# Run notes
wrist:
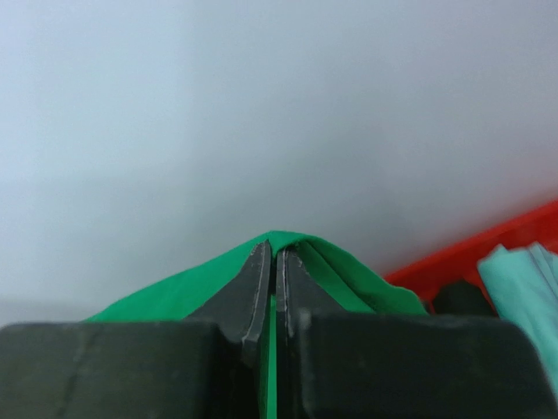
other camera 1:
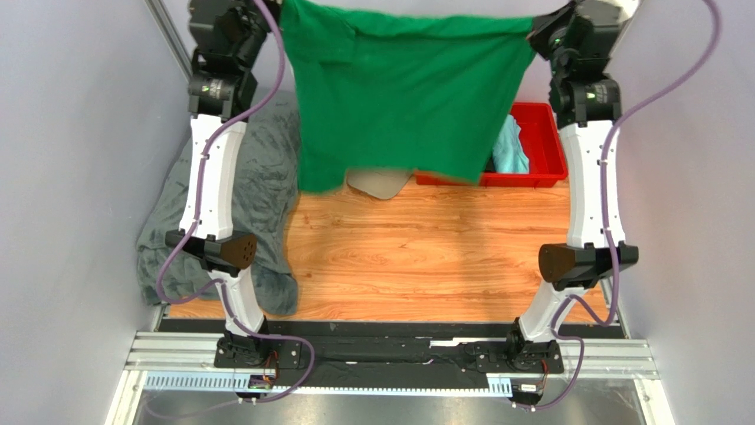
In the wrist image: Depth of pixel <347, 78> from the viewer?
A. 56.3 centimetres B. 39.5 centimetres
B
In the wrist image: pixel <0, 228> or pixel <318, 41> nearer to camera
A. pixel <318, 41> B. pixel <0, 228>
A
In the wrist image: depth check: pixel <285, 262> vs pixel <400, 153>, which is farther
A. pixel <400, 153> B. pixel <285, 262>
A
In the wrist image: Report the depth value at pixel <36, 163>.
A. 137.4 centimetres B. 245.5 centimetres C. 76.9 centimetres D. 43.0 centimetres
D
